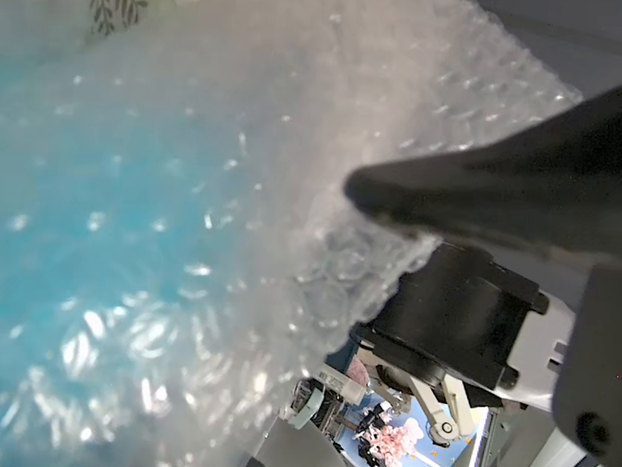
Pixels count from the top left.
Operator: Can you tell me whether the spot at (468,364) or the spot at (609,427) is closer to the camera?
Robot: The spot at (609,427)
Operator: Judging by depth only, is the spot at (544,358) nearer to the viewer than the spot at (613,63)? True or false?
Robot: True
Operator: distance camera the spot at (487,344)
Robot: 0.354 meters
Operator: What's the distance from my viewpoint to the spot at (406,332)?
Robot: 0.360 meters
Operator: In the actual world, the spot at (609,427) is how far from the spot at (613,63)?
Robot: 0.541 meters
